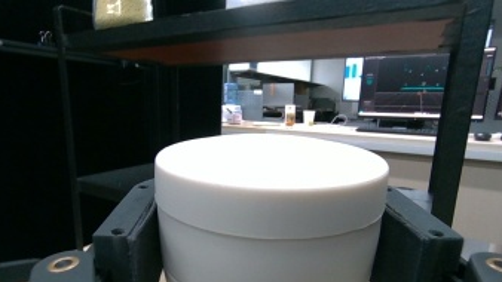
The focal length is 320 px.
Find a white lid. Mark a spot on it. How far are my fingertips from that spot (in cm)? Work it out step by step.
Where the fingertips would meet: at (255, 197), depth ~ 11.2 cm
White lid: at (271, 223), depth ~ 6.4 cm
Ahead = object depth - fingertip depth = 6.4 - 11.2 = -4.8 cm
Right of the fingertips ~ -0.1 cm
Down from the fingertips ~ 0.2 cm
Distance = sqrt(ahead**2 + right**2 + down**2) = sqrt((-4.8)**2 + (-0.1)**2 + 0.2**2) = 4.8 cm
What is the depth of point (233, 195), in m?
0.064
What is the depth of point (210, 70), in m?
1.647
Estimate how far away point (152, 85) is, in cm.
147.1
